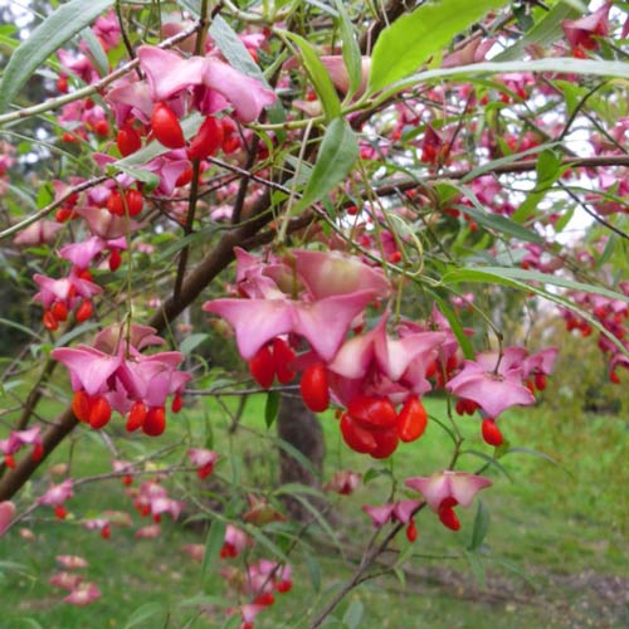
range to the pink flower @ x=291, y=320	18.0 cm
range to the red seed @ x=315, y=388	18.6 cm
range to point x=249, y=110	20.1 cm
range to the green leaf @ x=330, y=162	17.9 cm
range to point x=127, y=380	22.7 cm
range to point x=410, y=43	17.8 cm
